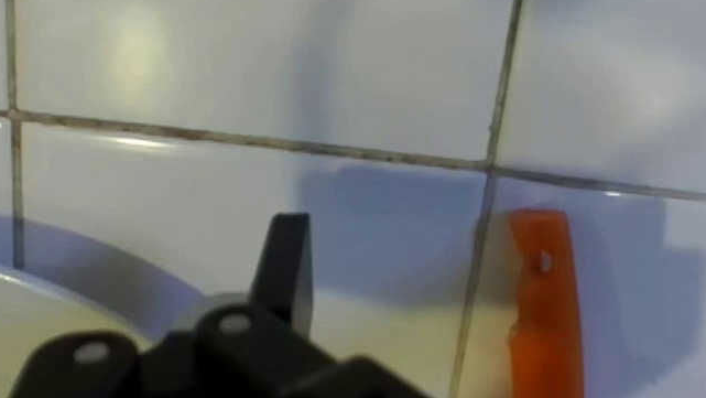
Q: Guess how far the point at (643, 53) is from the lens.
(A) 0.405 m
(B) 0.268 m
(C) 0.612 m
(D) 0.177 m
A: D
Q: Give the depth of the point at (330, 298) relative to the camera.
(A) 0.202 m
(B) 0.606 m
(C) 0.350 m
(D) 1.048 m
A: A
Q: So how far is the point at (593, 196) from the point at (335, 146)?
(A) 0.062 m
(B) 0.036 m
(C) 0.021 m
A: A
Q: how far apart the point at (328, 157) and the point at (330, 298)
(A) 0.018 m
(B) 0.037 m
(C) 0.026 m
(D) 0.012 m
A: B
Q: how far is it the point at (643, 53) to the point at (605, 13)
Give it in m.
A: 0.013 m.
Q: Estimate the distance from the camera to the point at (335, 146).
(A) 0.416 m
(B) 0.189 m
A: B
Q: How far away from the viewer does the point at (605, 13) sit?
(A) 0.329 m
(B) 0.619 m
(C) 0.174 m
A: C
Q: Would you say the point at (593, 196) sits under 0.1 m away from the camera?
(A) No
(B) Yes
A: A
